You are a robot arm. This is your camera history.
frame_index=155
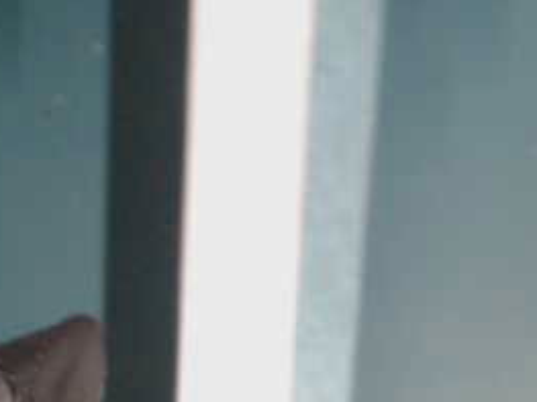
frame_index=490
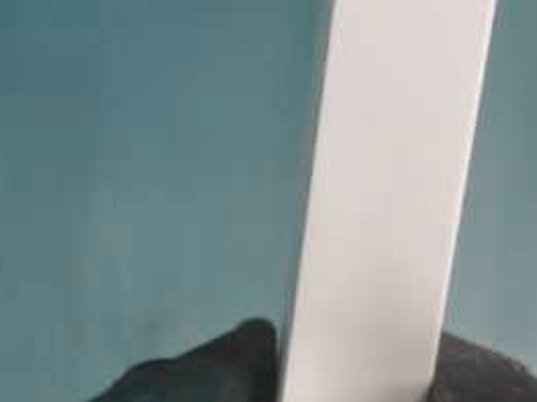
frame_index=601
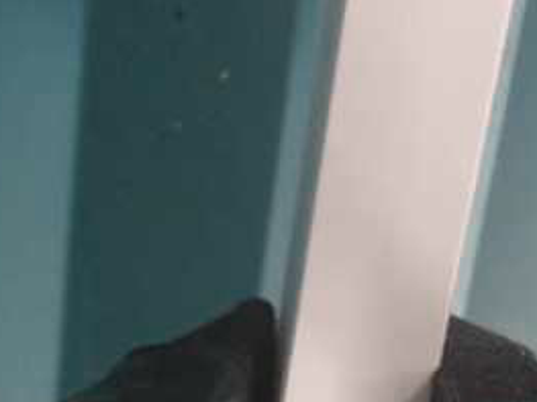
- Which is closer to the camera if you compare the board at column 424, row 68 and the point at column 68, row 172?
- The board at column 424, row 68 is closer to the camera.
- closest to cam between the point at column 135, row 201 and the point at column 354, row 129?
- The point at column 354, row 129 is closer to the camera.
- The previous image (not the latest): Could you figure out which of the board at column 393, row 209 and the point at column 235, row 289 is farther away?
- The more distant is the point at column 235, row 289.
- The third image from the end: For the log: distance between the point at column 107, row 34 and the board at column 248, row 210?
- Close to 0.036 metres.
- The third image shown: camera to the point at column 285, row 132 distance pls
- I'd say 0.200 metres.
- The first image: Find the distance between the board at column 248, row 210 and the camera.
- Somewhere near 0.214 metres.
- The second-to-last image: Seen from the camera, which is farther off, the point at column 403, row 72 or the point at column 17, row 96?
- The point at column 17, row 96 lies farther out.
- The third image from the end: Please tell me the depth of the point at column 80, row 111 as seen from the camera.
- Around 0.212 metres.
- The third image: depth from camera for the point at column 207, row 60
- 0.198 metres, roughly.
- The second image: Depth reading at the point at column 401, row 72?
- Its depth is about 0.119 metres.
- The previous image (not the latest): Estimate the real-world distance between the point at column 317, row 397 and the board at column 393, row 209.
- About 0.020 metres.
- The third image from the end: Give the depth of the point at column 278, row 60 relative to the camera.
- Looks like 0.208 metres.
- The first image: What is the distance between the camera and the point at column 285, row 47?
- Somewhere near 0.207 metres.
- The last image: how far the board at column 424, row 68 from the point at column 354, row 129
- They're about 0.009 metres apart.
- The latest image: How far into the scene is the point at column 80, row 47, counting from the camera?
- The depth is 0.199 metres.
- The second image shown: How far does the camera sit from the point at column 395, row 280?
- Depth: 0.124 metres.
